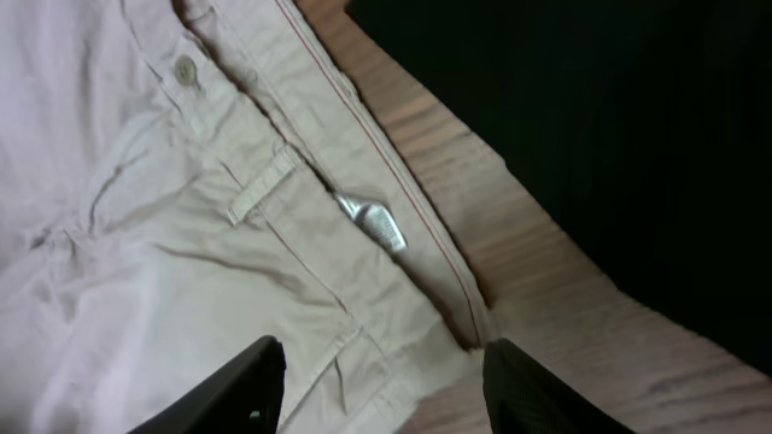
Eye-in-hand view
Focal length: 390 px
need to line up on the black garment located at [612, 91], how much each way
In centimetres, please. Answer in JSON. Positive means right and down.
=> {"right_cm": 8.7, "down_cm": -5.3}
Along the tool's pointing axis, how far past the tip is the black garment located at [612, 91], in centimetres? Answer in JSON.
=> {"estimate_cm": 8.4}
